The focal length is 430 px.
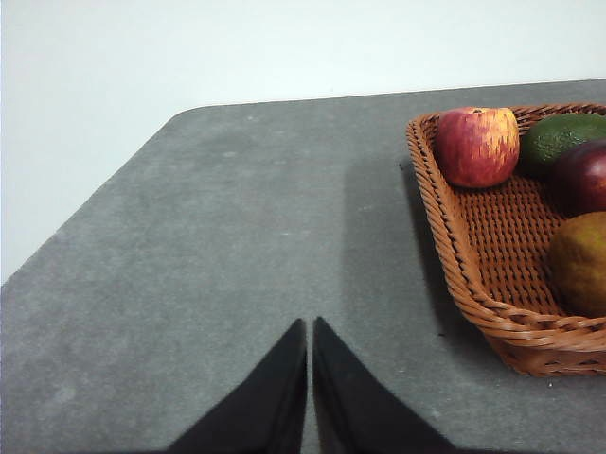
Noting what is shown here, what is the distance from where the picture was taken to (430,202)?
0.945ft

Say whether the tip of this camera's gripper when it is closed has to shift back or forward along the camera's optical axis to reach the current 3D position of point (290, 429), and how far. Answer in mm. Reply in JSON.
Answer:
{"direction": "back", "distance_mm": 31}

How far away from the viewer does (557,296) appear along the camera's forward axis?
0.272m

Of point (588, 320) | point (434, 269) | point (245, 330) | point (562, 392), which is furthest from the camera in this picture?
point (434, 269)

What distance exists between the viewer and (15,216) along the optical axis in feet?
2.768

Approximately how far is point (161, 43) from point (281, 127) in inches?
9.63

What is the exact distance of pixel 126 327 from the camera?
0.981 feet

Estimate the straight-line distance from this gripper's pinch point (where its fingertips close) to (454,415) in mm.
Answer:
142

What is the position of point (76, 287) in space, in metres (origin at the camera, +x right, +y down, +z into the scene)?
(-0.185, 0.047, 0.343)

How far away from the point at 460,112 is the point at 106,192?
1.242 feet

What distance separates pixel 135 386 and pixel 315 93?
55.5 cm

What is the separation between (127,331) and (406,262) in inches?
8.17

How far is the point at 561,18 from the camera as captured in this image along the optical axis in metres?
0.630

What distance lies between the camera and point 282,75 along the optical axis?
688 millimetres

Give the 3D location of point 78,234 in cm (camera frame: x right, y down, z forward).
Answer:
(-22.1, 0.6, 41.2)

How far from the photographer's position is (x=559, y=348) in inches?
7.40

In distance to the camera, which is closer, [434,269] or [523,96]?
[434,269]

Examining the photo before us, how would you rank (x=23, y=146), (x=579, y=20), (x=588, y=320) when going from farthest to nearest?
(x=23, y=146) > (x=579, y=20) > (x=588, y=320)

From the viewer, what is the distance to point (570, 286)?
0.815ft

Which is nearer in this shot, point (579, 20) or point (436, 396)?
point (436, 396)

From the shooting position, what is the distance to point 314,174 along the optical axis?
18.76 inches

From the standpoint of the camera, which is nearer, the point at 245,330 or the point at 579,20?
the point at 245,330

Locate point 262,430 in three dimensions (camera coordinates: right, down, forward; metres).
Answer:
(-0.008, 0.034, 0.072)

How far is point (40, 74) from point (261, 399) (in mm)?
817

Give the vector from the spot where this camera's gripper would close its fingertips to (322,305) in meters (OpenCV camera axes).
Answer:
(0.008, 0.025, 0.177)

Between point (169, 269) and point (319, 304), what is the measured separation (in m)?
0.132

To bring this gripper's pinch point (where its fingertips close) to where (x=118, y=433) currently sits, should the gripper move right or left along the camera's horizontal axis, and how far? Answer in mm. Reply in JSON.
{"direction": "left", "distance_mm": 103}
